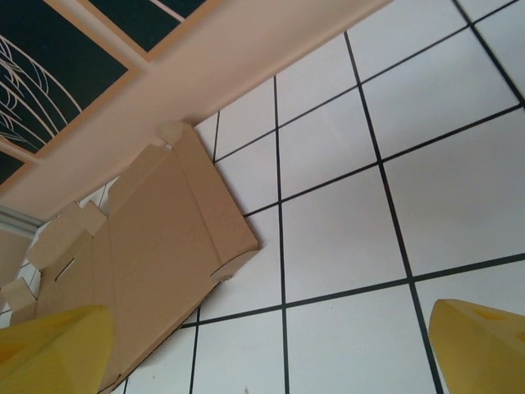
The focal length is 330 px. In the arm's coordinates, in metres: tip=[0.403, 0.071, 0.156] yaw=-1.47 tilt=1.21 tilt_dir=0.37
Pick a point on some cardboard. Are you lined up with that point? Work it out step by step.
Cardboard: pixel (175, 235)
Going straight down, the gripper lands at: (418, 381)
Offset right in the image ~ -0.236 m
Offset up in the image ~ 0.183 m
Image right, in the arm's axes = (cos(yaw), sin(yaw)) = (cos(-1.47), sin(-1.47)) = (0.101, -0.995)
Image up, in the arm's axes = (-sin(yaw), cos(yaw)) = (0.995, 0.101)
Move = offset right * image right + offset up * image up = -0.236 * (0.101, -0.995) + 0.183 * (0.995, 0.101) = (0.158, 0.253) m
Target = tip + move = (0.403, 0.071) + (0.158, 0.253) = (0.561, 0.324) m
Length of the move = sqrt(0.158**2 + 0.253**2) = 0.298 m
Lined up (within 0.02 m)? 0.298 >= 0.02, so no
